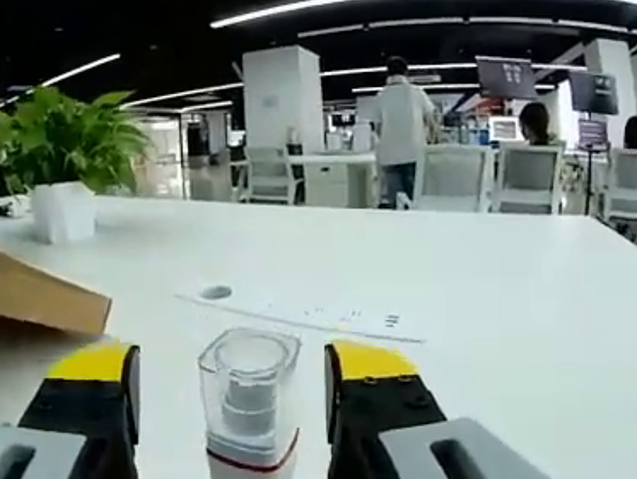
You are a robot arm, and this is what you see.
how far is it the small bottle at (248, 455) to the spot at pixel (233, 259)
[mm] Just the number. 484
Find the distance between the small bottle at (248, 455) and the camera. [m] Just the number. 0.098
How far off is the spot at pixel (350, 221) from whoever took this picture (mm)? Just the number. 815
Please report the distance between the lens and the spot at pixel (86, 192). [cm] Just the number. 62.7
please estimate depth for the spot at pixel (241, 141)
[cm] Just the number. 545.1
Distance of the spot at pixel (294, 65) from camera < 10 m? yes
